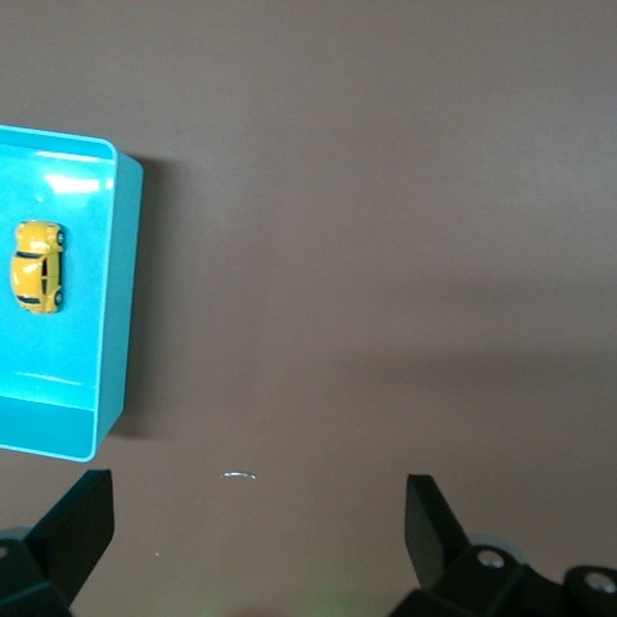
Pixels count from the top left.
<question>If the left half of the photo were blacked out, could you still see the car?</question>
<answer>No.</answer>
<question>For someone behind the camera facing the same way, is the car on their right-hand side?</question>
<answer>No.</answer>
